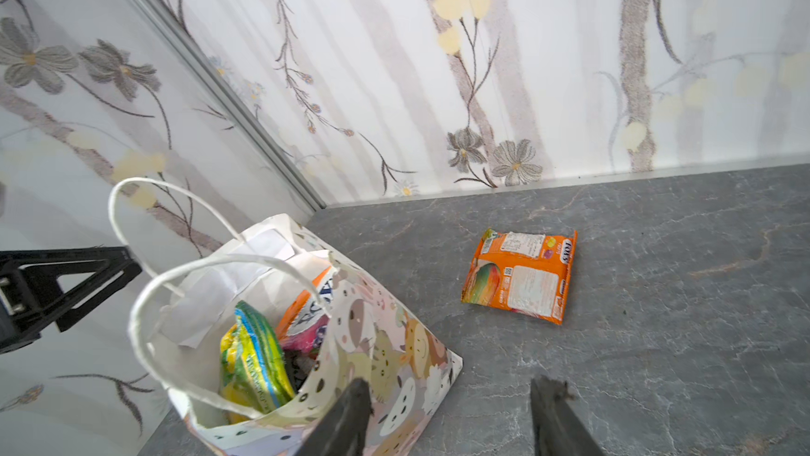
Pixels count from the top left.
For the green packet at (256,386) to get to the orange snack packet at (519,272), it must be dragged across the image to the right.
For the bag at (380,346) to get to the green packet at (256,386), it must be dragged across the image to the left.
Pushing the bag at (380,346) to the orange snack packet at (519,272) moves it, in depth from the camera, farther
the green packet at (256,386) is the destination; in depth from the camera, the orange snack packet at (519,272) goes closer
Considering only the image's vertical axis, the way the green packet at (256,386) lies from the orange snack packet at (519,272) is down.
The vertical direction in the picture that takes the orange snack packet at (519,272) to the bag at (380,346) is down.
